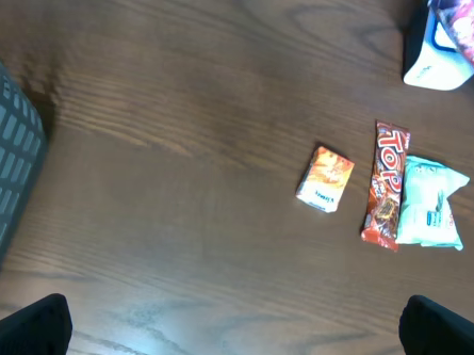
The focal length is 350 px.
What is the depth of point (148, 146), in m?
0.470
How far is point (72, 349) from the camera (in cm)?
42.3
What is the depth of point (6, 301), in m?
0.423
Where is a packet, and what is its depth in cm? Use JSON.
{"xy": [427, 228], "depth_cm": 44.9}
